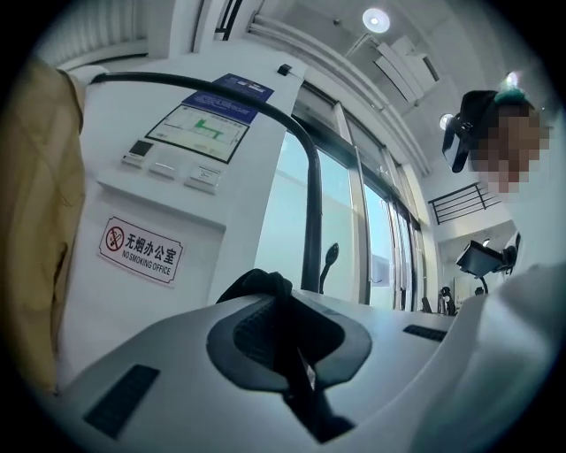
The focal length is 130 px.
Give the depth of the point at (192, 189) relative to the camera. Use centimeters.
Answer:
Around 30.2 centimeters.
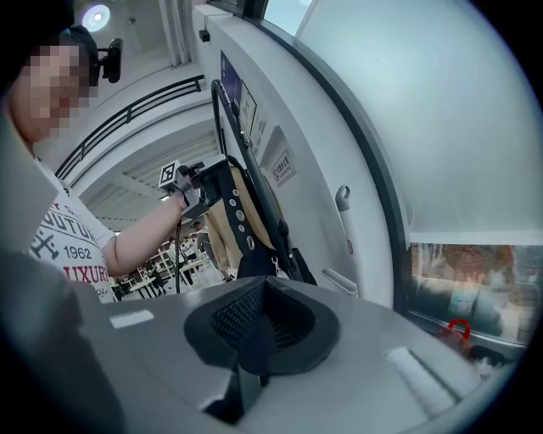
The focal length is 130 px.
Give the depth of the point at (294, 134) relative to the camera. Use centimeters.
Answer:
Around 38.5 centimeters.
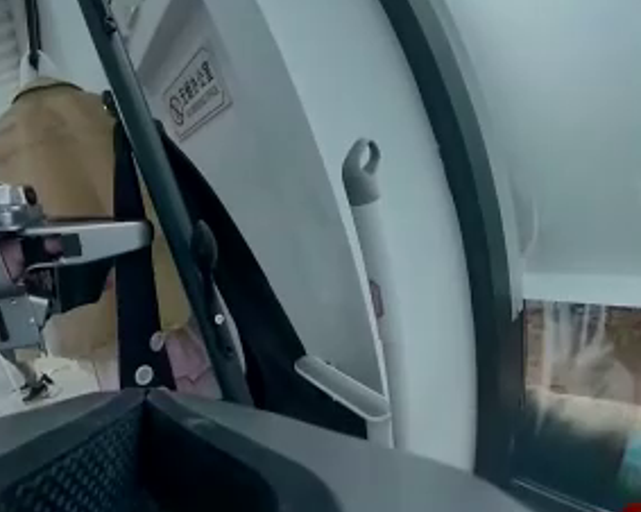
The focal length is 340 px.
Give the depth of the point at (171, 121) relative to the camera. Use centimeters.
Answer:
Around 70.5 centimeters.
